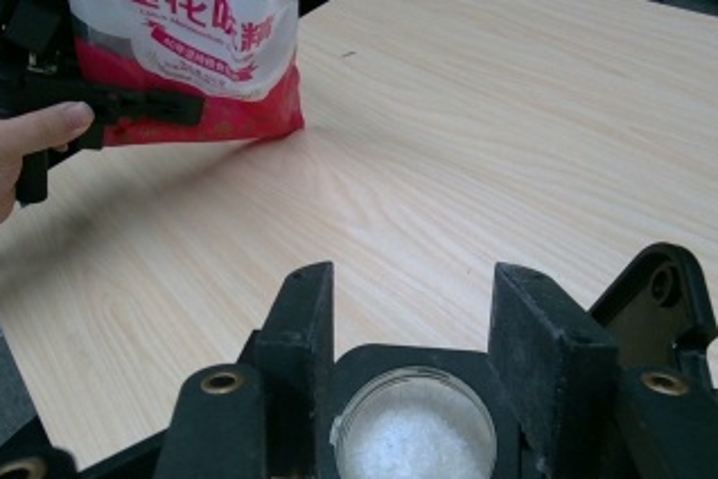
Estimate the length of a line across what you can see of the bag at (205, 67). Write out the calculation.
Physical span ≈ 13.9 cm
Endpoints: (83, 73), (295, 63)
Apparent span = √((295 - 83)² + (73 - 63)²) = 212 px
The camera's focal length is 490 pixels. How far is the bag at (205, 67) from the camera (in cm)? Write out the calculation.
Depth = focal length × physical span / apparent span = 490 × 13.9 / 212 = 32.1 cm
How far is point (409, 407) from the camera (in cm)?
19.3
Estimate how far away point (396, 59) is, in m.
0.468
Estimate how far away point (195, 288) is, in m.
0.342
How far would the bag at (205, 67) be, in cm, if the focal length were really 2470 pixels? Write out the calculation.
Depth = focal length × physical span / apparent span = 2470 × 13.9 / 212 = 161.9 cm
